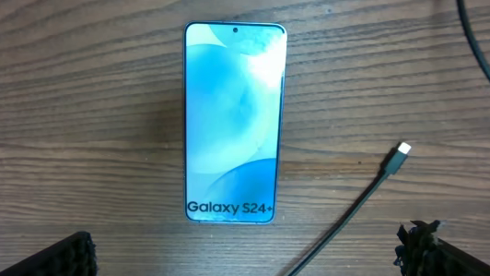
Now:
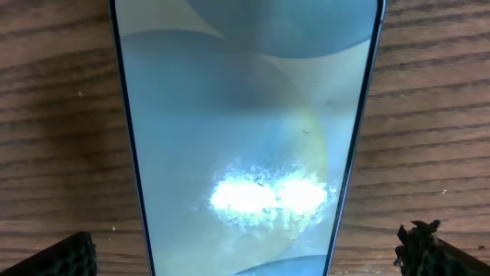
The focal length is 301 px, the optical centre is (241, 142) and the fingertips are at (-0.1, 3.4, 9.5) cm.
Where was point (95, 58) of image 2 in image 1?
[172, 56]
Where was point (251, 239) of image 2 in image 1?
[236, 149]
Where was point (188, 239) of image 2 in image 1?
[206, 149]
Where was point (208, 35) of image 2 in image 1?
[221, 46]
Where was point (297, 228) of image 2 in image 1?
[260, 142]
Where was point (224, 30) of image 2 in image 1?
[227, 44]
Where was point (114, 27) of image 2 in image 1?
[185, 42]
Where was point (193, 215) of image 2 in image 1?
[209, 134]
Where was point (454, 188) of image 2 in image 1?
[336, 125]
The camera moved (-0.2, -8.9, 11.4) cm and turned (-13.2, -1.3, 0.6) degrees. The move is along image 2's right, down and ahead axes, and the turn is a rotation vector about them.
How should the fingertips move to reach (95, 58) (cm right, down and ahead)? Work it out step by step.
Match in image 1: (172, 56)
Lens distortion: small
Without the rotation = (172, 56) rotated by (13.2, 1.3, -0.6) degrees = (171, -24)
Parallax in y = -24 − 58 = -82 px
Pixels from centre = -24 − 142 = -166 px
Depth = (focal length × move down − pixels from centre × move ahead) ÷ parallax = (301 × (-8.9) − (-166) × 11.4) ÷ (-82) = (-2678.9 − (-1892.4)) ÷ (-82) = -786.5 ÷ (-82) = 9.6 cm
Right of the camera = (x − centre x) × depth ÷ focal length = (95 − 241) × 9.6 ÷ 301 = -4.7 cm
Down from the camera = (y − centre y) × depth ÷ focal length = (58 − 142) × 9.6 ÷ 301 = -2.7 cm
Offset = (right, down, depth) − fingertips = (-4.7, -2.7, 9.6) − (-0.1, 3.4, 9.5) = (-4.6, -6.1, 0.1) cm
Between the fingers? no
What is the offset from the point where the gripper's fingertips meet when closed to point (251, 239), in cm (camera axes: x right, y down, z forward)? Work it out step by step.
Match in image 1: (236, 149)
Lens distortion: small
Without the rotation = (236, 149) rotated by (13.2, 1.3, -0.6) degrees = (243, 79)
Parallax in y = 79 − 239 = -160 px
Pixels from centre = 79 − 142 = -63 px
Depth = (focal length × move down − pixels from centre × move ahead) ÷ parallax = (301 × (-8.9) − (-63) × 11.4) ÷ (-160) = (-2678.9 − (-718.2)) ÷ (-160) = -1960.7 ÷ (-160) = 12.3 cm
Right of the camera = (x − centre x) × depth ÷ focal length = (251 − 241) × 12.3 ÷ 301 = 0.4 cm
Down from the camera = (y − centre y) × depth ÷ focal length = (239 − 142) × 12.3 ÷ 301 = 4.0 cm
Offset = (right, down, depth) − fingertips = (0.4, 4.0, 12.3) − (-0.1, 3.4, 9.5) = (0.5, 0.6, 2.8) cm
Between the fingers? no
